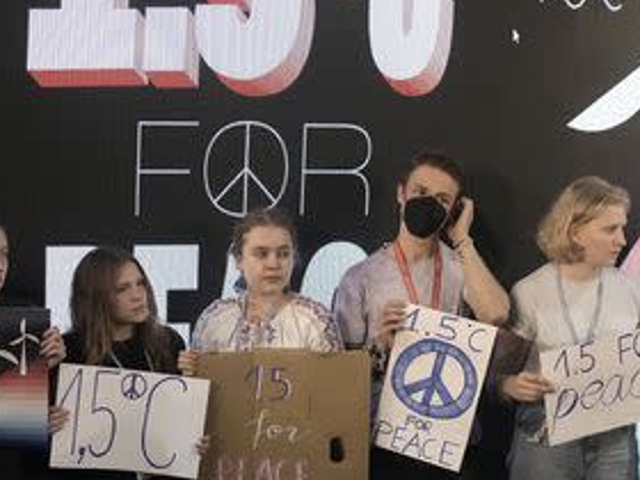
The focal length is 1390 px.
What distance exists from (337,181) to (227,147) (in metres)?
0.38

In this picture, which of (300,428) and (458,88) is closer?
(300,428)

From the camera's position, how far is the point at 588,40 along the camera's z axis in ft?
15.6

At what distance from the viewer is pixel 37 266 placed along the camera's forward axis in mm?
4293

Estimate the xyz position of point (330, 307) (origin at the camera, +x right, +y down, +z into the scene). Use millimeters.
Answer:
(34, 218, 4451)

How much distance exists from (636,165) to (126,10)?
182 cm

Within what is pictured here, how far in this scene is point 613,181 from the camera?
4808 millimetres

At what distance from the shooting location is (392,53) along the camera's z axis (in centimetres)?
455

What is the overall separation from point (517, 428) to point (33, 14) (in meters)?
1.93

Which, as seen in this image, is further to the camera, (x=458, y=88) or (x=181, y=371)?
(x=458, y=88)

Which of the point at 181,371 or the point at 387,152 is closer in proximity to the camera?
the point at 181,371

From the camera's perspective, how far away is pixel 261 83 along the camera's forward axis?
14.6 feet

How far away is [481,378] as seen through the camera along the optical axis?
3978 millimetres

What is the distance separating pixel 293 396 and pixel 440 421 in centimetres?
44

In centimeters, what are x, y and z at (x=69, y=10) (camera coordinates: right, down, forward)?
(-75, -69, 426)

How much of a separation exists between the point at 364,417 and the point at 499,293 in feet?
2.03

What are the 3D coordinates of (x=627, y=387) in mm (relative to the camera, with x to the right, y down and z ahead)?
(904, 433, 4031)

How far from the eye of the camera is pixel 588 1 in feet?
15.6

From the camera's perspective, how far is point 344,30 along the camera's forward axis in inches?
178

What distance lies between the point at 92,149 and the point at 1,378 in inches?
35.4

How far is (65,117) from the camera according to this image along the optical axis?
14.1ft
